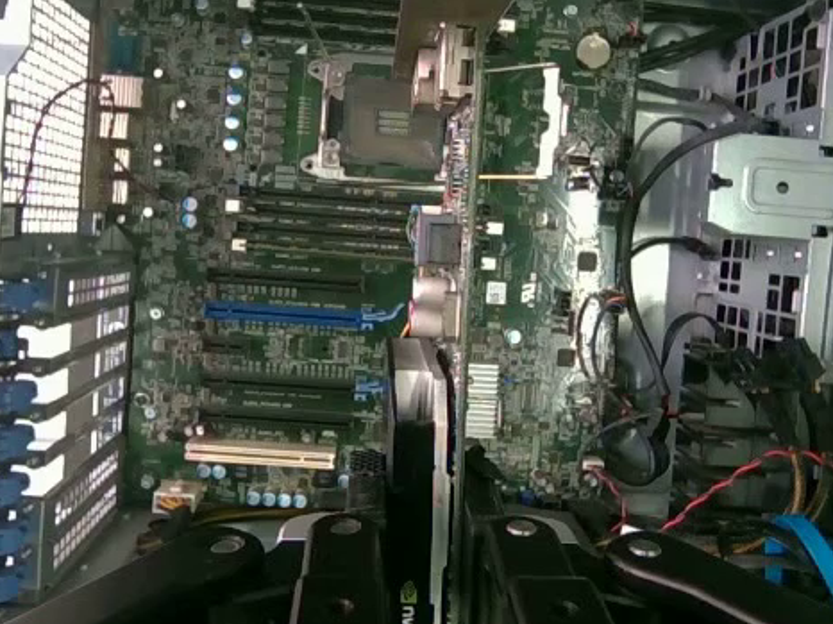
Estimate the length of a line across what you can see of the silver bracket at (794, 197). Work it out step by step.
Physical span ≈ 4.7 cm
Edge pixels: (791, 238), (800, 140)
Span in pixels = √((800 - 791)² + (238 - 140)²) = 98 px
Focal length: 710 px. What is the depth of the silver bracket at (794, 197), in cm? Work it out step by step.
Depth = focal length × physical span / span in pixels = 710 × 4.7 / 98 = 34.1 cm
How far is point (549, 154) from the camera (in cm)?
36.5
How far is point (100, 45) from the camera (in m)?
0.381
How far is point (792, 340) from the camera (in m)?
0.337
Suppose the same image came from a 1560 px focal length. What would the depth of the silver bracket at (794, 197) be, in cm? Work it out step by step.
Depth = focal length × physical span / span in pixels = 1560 × 4.7 / 98 = 74.8 cm
